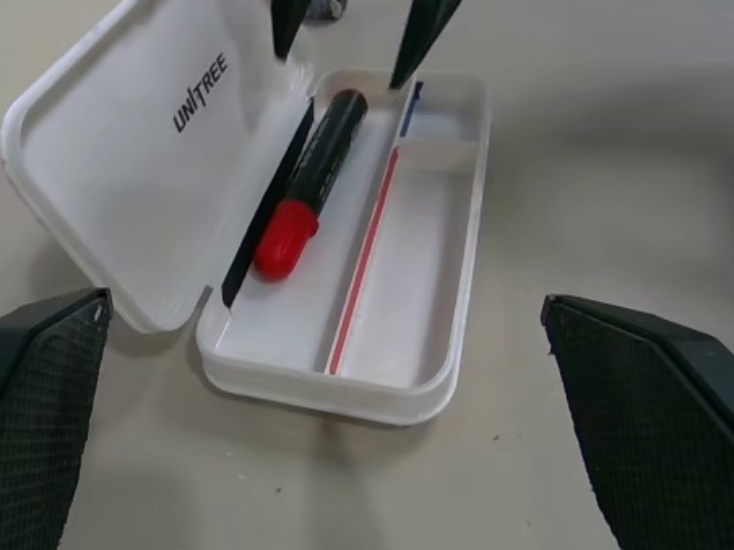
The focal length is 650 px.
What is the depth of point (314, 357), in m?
0.21
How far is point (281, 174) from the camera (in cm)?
27.9
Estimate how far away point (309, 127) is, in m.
0.31
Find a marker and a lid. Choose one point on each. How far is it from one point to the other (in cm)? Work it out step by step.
Marker: pixel (293, 226), depth ≈ 24.5 cm
Lid: pixel (145, 145), depth ≈ 21.0 cm
Gap across the image ≈ 5.4 cm
Depth gap = 24.5 - 21.0 = 3.5 cm
Straight-line distance = √(gap across the image² + depth gap²) = √(5.4² + 3.5²) = 6.4 cm
